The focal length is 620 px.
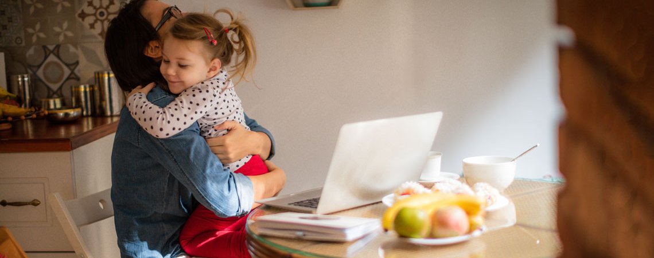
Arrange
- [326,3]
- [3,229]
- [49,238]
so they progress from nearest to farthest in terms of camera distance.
1. [3,229]
2. [49,238]
3. [326,3]

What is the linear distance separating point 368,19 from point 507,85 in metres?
0.68

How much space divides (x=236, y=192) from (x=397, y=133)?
49 centimetres

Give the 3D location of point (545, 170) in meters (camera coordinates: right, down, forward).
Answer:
(0.99, 0.19, 2.82)

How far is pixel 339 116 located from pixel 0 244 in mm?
1607

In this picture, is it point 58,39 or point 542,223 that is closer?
point 542,223

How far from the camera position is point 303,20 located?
2.81 metres

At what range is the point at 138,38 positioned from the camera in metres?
1.68

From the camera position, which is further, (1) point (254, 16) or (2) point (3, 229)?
(1) point (254, 16)

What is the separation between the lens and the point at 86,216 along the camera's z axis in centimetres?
172

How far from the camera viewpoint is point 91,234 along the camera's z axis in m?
2.28

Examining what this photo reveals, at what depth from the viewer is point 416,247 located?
108cm

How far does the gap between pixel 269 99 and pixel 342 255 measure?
188cm

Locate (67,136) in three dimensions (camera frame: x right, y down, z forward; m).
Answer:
(-0.91, 0.03, 2.18)

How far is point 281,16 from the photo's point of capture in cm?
282

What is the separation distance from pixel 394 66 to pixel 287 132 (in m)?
0.58

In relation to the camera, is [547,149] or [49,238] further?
[547,149]

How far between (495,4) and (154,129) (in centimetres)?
175

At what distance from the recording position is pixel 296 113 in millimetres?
2893

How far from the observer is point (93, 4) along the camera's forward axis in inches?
113

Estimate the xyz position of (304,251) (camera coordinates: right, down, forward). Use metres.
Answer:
(-0.04, 0.21, 1.09)

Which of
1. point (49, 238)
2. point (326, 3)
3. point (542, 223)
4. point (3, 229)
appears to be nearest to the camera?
point (542, 223)

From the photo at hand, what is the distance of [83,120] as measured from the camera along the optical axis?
2.68 metres
